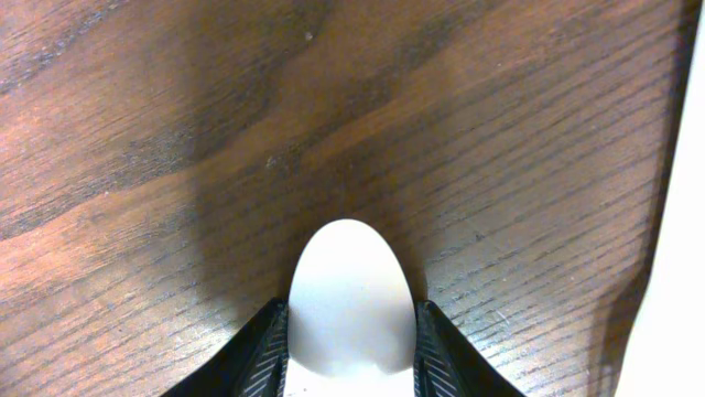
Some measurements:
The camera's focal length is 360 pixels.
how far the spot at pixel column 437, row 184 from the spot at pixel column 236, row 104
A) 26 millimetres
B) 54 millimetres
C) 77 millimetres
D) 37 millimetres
B
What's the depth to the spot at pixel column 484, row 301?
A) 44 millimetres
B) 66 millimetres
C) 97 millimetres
C
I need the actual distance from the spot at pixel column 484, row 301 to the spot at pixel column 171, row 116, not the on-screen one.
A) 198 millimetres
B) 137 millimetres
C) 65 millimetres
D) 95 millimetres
D
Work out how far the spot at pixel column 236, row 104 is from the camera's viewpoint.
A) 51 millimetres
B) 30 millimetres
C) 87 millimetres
C
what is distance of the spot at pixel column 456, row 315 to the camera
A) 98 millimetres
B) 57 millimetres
A
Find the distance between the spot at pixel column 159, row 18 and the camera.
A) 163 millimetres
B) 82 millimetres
B
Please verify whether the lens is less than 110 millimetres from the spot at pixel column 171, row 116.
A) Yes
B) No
A
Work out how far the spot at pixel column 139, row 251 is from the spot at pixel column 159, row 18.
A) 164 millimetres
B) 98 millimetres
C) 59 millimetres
C
